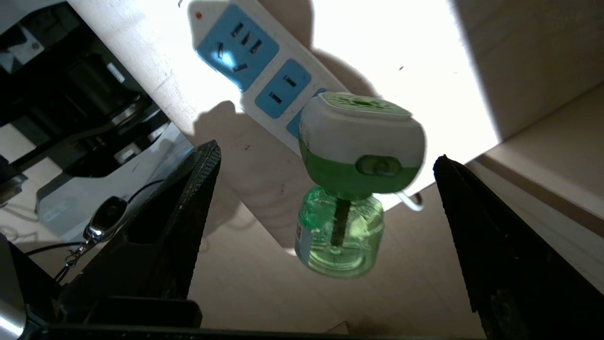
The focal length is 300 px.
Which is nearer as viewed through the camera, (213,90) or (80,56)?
(213,90)

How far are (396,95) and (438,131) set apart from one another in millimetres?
56

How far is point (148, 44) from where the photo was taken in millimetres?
235

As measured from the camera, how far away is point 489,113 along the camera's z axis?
0.952 feet

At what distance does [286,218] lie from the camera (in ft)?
1.039

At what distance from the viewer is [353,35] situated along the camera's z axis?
252 mm

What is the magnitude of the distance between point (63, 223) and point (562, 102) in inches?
37.90

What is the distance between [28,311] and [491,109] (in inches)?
18.68

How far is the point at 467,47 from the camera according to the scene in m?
0.261

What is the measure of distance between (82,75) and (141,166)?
0.241m

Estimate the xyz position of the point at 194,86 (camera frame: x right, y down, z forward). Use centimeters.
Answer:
(-9.2, -7.1, 25.3)

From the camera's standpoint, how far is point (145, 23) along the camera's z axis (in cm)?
22.8

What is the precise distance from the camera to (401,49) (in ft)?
0.857

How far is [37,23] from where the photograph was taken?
2.118 feet

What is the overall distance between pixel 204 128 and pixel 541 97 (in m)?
0.310

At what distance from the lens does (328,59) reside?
0.260 metres

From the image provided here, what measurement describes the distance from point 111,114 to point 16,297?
53.8 cm

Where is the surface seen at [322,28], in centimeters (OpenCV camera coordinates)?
(1.3, -11.5, 24.6)

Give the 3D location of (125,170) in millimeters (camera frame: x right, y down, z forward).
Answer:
(-439, -4, 739)

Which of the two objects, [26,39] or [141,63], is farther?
[26,39]

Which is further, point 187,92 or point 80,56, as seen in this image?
point 80,56
